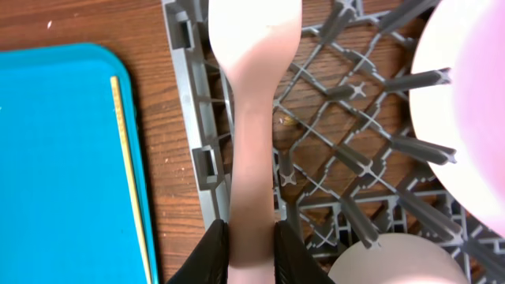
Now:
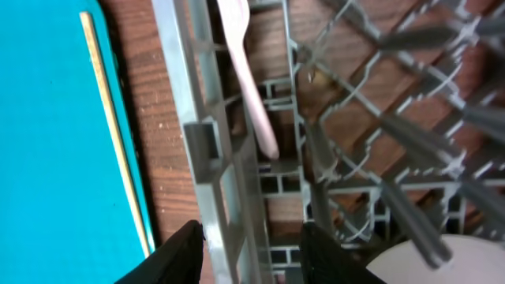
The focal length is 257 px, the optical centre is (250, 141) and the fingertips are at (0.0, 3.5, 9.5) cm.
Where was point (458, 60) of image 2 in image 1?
[378, 105]
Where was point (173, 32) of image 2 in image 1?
[187, 91]
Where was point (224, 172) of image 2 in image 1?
[218, 185]
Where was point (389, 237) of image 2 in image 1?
[352, 244]
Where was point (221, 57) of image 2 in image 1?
[215, 108]
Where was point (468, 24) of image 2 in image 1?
[382, 82]
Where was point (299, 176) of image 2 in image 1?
[277, 196]
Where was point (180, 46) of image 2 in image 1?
[191, 99]
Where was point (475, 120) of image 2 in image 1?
[399, 147]
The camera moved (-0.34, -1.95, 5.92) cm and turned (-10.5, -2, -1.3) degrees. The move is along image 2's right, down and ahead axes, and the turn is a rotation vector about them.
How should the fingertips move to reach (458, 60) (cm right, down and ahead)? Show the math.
Match in image 1: (378, 105)
Lens distortion: small
Without the rotation = (378, 105) rotated by (10.5, 2, 1.3) degrees = (397, 57)
Disparity in x = 397 - 458 = -61 px
Pixels from centre = 397 - 250 = 147 px
Depth = (focal length * move right - pixels from centre * move ahead) / disparity = (257 * (-0.34) - 147 * 5.92) / (-61) = (-87.38 - 870.24) / (-61) = -957.62 / (-61) = 15.7 cm
Right of the camera ~ 12.9 cm
Down from the camera ~ -5.0 cm
Offset = (right, down, depth) - fingertips = (12.9, -5.0, 15.7) - (0.0, 3.5, 9.5) = (12.9, -8.5, 6.2) cm
Between the fingers? no
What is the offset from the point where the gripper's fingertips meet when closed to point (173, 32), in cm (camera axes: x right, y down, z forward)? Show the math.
Match in image 1: (187, 91)
Lens distortion: small, but the parallax is too slight for a reliable depth
Depth by eye ~ 9.9 cm
Right of the camera = (x - centre x) * depth / focal length = (173 - 250) * 9.9 / 257 = -3.0 cm
Down from the camera = (y - centre y) * depth / focal length = (32 - 141) * 9.9 / 257 = -4.2 cm
Offset = (right, down, depth) - fingertips = (-3.0, -4.2, 9.9) - (0.0, 3.5, 9.5) = (-3.0, -7.7, 0.4) cm
Between the fingers? no
